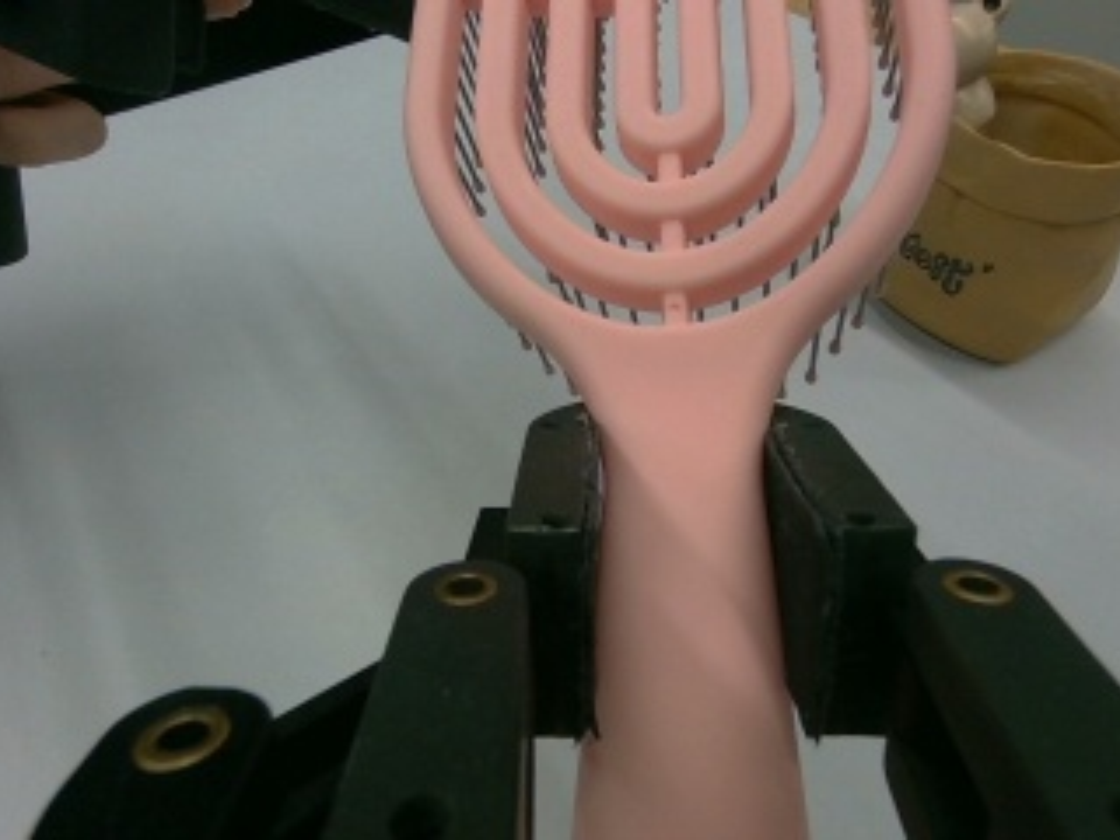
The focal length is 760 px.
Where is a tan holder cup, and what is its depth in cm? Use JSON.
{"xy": [1055, 173], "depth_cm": 21.3}
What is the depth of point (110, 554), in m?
0.236
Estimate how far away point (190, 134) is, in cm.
42.5
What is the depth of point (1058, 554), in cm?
21.5
